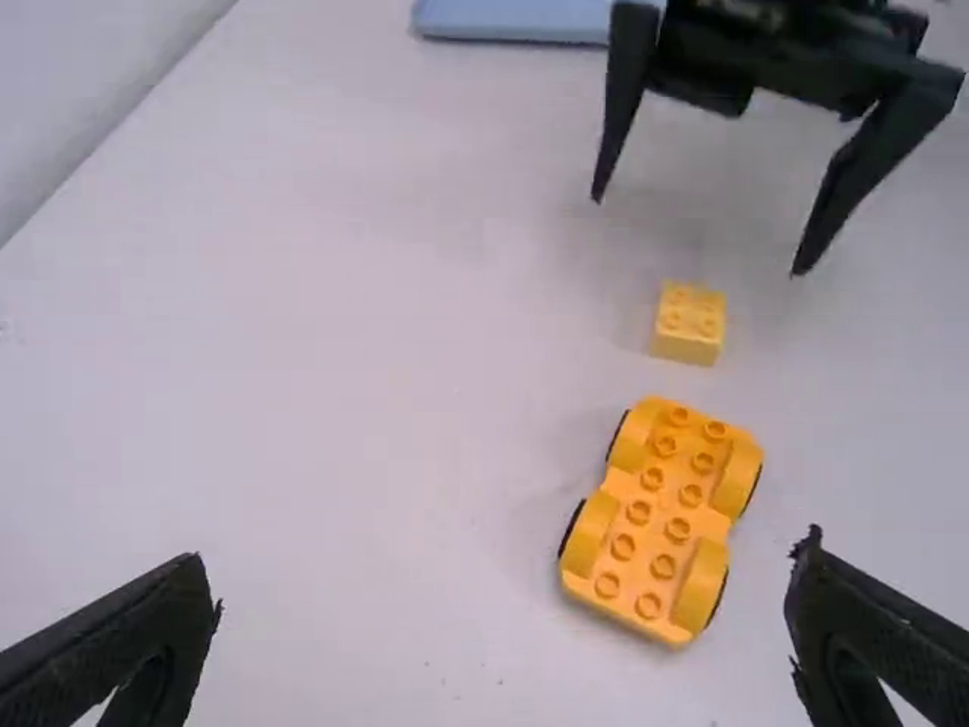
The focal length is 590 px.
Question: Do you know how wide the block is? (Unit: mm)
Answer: ~34 millimeters

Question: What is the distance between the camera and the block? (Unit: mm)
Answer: ~288 millimeters

